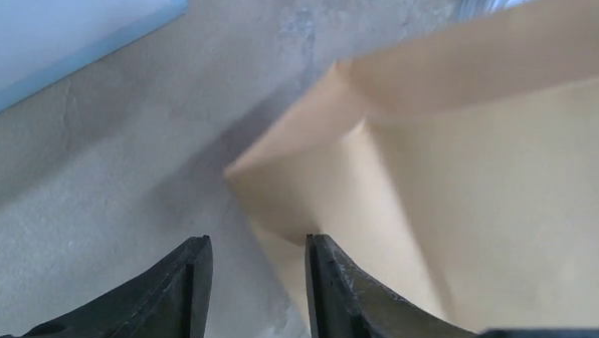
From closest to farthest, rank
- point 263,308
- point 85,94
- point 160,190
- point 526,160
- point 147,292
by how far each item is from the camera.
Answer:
1. point 147,292
2. point 526,160
3. point 85,94
4. point 160,190
5. point 263,308

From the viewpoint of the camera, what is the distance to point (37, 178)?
16.2 cm

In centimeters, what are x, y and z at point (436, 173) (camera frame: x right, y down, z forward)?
(4.4, 0.1, 14.1)

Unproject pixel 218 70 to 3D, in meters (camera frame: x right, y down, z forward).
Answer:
(-0.042, -0.051, 0.222)

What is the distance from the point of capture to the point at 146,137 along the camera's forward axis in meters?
0.196

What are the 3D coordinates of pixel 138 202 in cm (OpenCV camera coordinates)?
(-7.6, 1.6, 19.9)

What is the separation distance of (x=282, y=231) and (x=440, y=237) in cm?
5.6

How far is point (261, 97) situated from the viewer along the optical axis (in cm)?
25.0

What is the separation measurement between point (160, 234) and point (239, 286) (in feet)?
0.244

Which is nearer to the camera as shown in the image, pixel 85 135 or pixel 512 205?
pixel 512 205

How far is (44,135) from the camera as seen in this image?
0.161 m

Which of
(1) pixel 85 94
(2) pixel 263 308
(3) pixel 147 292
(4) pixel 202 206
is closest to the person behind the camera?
(3) pixel 147 292

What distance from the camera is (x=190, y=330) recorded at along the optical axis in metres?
0.114

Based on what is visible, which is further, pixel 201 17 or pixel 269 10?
pixel 269 10

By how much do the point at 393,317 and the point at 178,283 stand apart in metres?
0.051

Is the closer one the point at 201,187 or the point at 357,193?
the point at 357,193

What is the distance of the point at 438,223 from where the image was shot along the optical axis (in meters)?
0.148

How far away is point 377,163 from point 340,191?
0.60 inches

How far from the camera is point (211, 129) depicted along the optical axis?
0.226 metres

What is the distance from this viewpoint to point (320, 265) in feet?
0.397

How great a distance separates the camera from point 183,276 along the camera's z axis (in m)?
0.107

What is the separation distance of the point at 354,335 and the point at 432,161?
0.079 m
